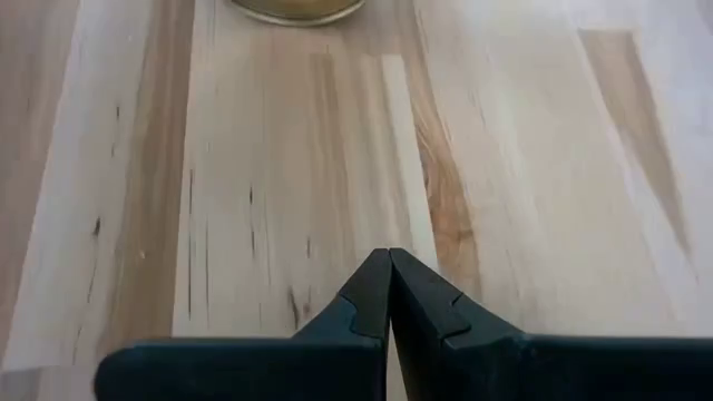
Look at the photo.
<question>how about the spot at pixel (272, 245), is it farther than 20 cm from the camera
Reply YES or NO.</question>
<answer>NO.</answer>
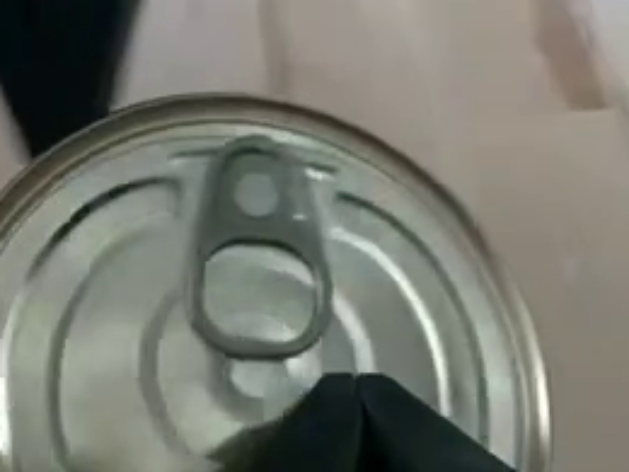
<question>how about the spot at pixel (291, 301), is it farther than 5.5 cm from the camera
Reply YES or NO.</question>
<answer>YES.</answer>
